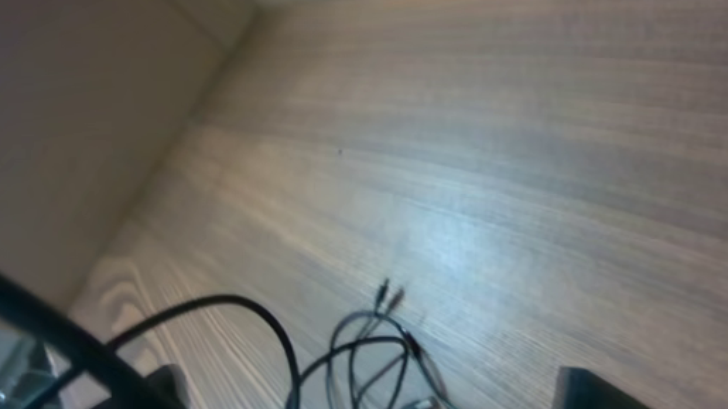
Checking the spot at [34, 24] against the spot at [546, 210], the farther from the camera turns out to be the spot at [34, 24].
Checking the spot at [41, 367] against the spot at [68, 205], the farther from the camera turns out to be the spot at [41, 367].
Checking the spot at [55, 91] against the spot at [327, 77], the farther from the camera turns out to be the spot at [55, 91].
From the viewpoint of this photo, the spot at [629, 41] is 40 centimetres away.
